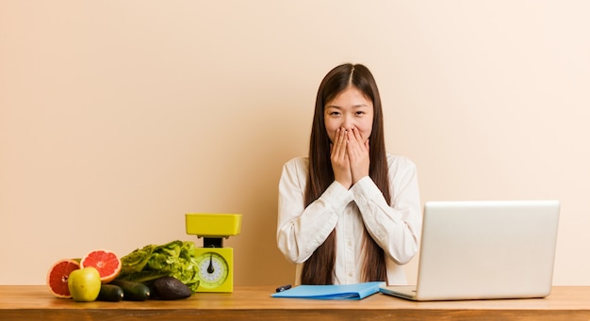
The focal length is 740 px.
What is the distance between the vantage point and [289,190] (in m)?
2.80

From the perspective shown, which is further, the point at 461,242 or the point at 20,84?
the point at 20,84

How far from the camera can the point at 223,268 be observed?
2248 mm

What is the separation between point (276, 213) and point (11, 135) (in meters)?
1.20

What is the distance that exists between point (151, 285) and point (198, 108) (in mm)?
1349

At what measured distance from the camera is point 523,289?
78.7 inches

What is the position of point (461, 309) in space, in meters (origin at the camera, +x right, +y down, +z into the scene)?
(0.41, 0.37, 1.83)

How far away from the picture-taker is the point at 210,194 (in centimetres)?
324

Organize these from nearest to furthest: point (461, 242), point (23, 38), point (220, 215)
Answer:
point (461, 242), point (220, 215), point (23, 38)

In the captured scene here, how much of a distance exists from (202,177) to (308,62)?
69 centimetres

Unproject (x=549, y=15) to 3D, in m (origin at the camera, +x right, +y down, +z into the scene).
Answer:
(1.13, -0.65, 3.30)

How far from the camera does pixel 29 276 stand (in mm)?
3223

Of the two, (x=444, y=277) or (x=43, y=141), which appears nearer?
(x=444, y=277)

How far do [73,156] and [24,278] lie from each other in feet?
1.87

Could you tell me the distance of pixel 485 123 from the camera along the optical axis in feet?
10.8

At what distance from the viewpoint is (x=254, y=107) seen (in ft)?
10.7

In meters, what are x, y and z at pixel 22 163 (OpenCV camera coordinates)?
(-1.18, 0.01, 3.21)

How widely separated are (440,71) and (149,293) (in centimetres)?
182

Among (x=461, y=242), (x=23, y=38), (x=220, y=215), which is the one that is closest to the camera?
(x=461, y=242)

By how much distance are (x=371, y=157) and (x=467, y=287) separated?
0.99 meters

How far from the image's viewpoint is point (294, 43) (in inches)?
128

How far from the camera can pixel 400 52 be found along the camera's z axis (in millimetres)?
3277
